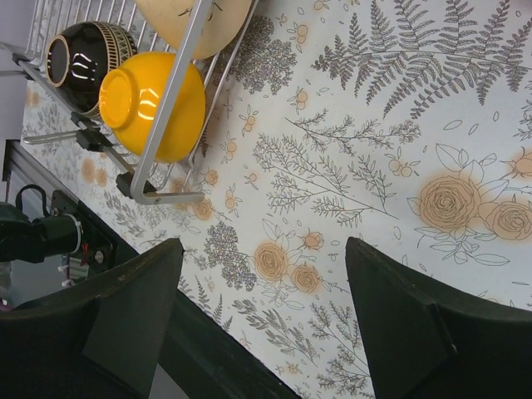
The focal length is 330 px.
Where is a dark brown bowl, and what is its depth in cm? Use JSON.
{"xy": [89, 49], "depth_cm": 33.1}
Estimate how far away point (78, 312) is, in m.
0.068
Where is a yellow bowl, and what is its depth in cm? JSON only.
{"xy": [131, 89], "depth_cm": 27.6}
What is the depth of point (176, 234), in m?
0.410
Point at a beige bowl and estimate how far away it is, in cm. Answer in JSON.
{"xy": [169, 16], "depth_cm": 25.7}
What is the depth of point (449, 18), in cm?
23.3
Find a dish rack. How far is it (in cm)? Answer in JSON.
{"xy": [54, 16], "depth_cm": 53.9}
